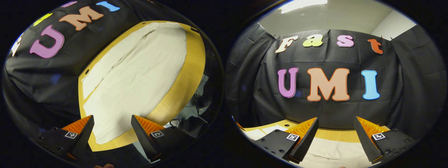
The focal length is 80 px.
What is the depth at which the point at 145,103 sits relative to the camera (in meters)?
0.16

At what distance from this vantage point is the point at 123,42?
456 mm

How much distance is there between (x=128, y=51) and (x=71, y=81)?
0.64 m

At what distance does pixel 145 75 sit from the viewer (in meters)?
0.20

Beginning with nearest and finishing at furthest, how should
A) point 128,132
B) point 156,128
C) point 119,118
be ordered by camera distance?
point 156,128, point 128,132, point 119,118

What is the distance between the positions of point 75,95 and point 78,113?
0.726 feet

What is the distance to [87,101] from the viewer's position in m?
0.34

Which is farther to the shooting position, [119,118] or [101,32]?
[101,32]

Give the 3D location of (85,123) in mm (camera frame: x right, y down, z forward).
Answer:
(-45, 75, 103)

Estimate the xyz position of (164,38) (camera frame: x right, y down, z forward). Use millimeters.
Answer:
(226, -228, 204)

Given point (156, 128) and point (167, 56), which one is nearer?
point (156, 128)

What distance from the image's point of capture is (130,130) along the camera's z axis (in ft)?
0.47

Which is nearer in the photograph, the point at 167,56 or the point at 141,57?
the point at 167,56

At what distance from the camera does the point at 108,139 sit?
0.525 ft

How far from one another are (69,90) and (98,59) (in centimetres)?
45.5

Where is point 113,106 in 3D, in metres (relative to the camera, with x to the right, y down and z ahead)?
(0.005, 0.079, 0.220)

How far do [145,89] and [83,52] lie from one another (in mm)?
646

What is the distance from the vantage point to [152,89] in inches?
6.47

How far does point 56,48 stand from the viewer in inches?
16.69

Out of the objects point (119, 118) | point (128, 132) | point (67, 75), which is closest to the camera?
point (128, 132)

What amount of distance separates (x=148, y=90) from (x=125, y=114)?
0.09 m

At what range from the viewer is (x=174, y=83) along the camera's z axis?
130 millimetres

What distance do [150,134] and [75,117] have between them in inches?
29.83
